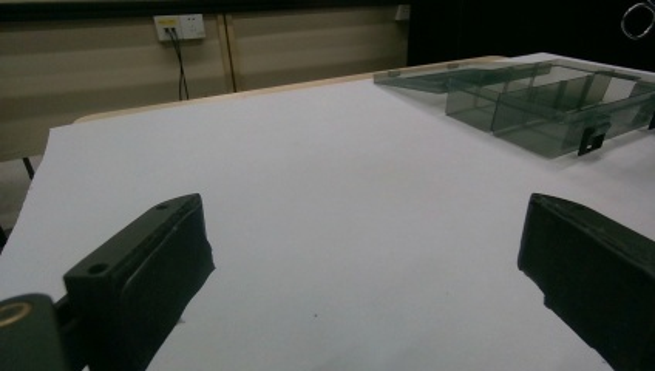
Which one is more distant from the lens: the point at (343, 351) or the point at (303, 122)? The point at (303, 122) is farther.
Which one is more distant from the lens: the point at (564, 31) or the point at (352, 50)? The point at (352, 50) is farther.
Which one is more distant from the lens: the point at (448, 65) or the point at (138, 95)? The point at (138, 95) is farther.
what's the real distance the point at (448, 65) to the point at (352, 50) They're about 1223 mm apart.
I'd like the distance from the camera to the point at (638, 163). Estimated at 281 mm.
